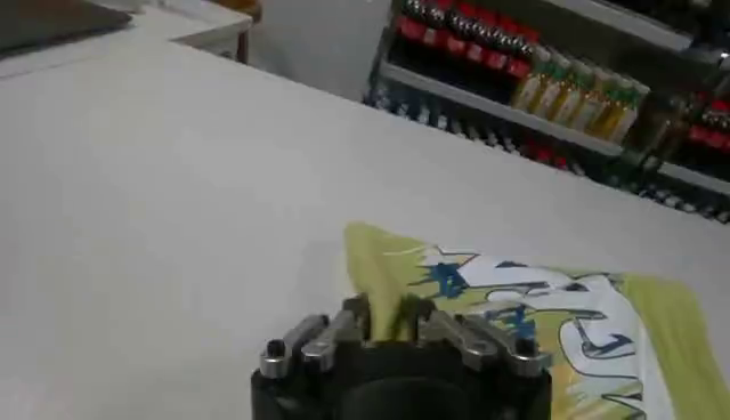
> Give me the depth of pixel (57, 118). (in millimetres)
304
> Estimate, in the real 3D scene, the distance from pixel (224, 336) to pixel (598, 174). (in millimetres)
1581
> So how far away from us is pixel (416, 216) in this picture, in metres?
0.349
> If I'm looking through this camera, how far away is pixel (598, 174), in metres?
1.429
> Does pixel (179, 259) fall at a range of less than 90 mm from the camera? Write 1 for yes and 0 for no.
0
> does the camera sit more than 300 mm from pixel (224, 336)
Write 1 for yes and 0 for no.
0
